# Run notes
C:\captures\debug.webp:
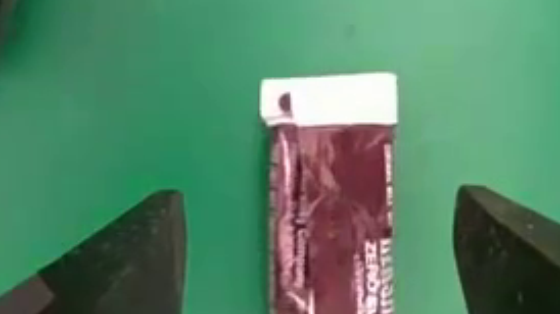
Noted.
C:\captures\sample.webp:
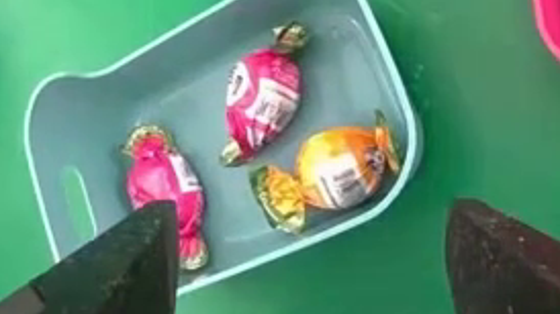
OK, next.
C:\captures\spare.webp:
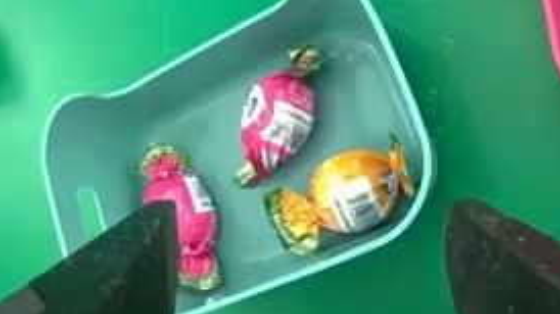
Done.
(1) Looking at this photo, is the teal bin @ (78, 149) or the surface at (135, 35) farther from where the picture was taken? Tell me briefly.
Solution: That's the surface at (135, 35).
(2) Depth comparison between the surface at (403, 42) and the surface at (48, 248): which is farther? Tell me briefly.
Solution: It would be the surface at (48, 248).
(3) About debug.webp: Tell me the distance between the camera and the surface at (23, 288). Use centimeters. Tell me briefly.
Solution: 7.2 centimeters, roughly.
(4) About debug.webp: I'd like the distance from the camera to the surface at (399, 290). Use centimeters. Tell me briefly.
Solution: Roughly 17.1 centimeters from the viewpoint.
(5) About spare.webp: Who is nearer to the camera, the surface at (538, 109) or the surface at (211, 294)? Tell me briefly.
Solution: Looks like the surface at (538, 109).
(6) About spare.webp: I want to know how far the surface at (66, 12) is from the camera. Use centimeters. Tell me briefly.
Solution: I'd say 36.0 centimeters.
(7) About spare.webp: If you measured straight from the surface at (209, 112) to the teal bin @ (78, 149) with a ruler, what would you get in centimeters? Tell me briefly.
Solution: Approximately 6.2 centimeters.
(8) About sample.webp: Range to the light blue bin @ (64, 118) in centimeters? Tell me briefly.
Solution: 28.8 centimeters, roughly.
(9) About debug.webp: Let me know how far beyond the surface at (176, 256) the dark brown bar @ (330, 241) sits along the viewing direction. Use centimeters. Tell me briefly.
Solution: 5.9 centimeters behind.
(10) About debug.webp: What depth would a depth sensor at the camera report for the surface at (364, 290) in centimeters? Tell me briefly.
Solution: Roughly 15.7 centimeters.
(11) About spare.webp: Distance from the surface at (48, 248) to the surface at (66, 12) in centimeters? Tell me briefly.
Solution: Around 12.9 centimeters.
